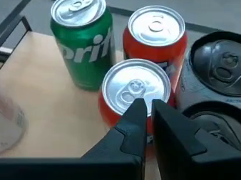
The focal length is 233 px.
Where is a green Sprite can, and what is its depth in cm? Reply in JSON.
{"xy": [83, 33], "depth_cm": 22.8}
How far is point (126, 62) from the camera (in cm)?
19.7
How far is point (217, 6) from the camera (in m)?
1.875
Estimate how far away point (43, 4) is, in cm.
189.3
